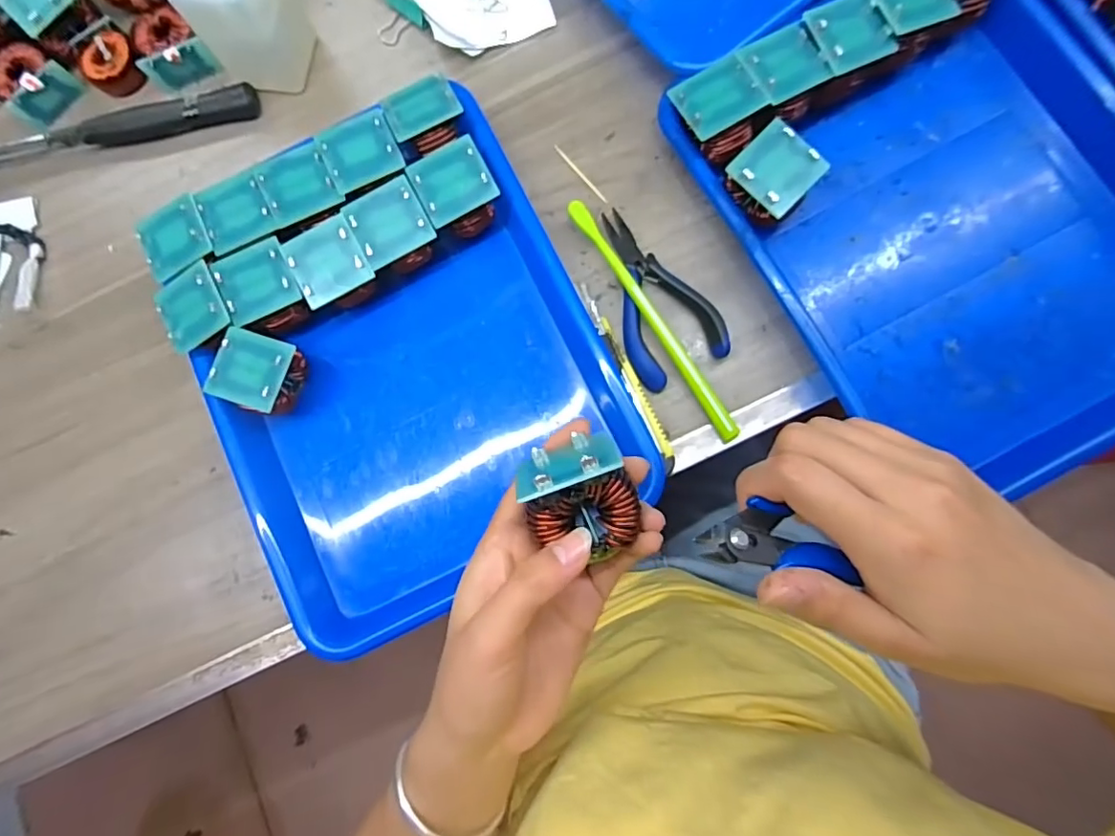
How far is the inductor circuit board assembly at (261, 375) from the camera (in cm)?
36.6
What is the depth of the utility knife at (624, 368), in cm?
36.7
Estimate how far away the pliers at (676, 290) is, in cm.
37.4
